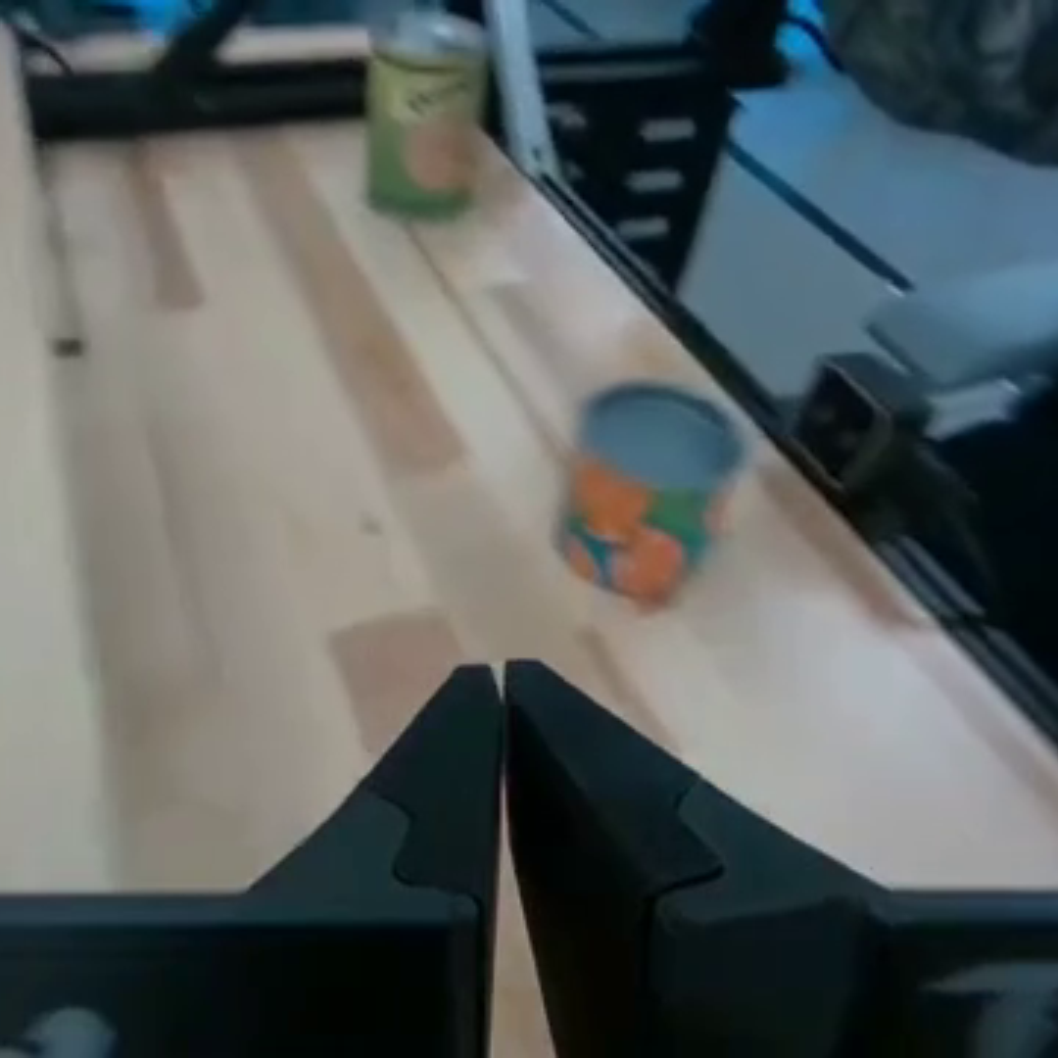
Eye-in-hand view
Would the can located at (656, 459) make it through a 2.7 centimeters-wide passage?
No

